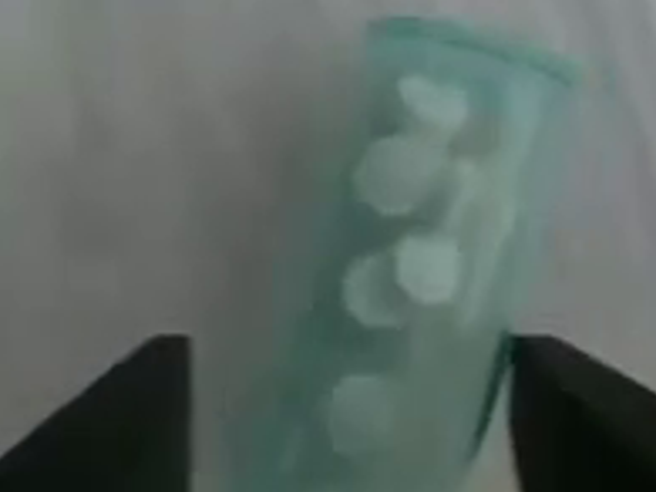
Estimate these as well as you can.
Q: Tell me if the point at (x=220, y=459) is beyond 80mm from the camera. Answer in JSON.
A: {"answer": true}
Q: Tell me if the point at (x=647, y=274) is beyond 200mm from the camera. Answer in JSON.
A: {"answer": false}
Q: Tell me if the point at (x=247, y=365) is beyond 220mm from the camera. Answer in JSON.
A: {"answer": false}
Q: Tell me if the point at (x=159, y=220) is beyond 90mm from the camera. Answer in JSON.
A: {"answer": true}
